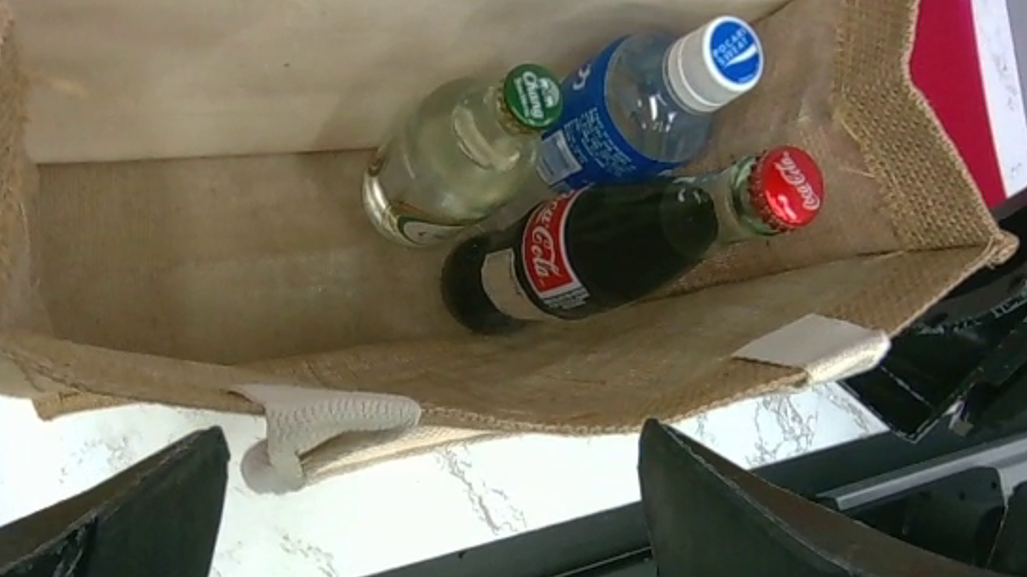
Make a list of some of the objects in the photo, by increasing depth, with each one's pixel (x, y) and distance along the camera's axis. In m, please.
- plastic water bottle: [642, 108], 0.308 m
- dark Coca-Cola bottle: [595, 249], 0.308 m
- clear glass bottle: [471, 146], 0.318 m

